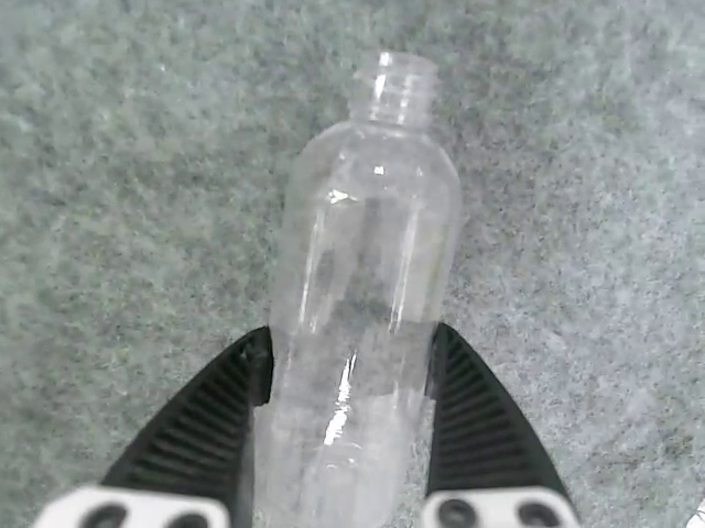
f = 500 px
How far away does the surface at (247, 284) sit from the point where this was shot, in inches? 5.5
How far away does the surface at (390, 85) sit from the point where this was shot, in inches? 5.1
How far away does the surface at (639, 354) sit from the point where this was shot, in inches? 6.7
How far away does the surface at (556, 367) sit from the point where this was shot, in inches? 6.5
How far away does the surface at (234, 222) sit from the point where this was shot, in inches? 5.3
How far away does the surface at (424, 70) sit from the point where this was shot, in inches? 5.3
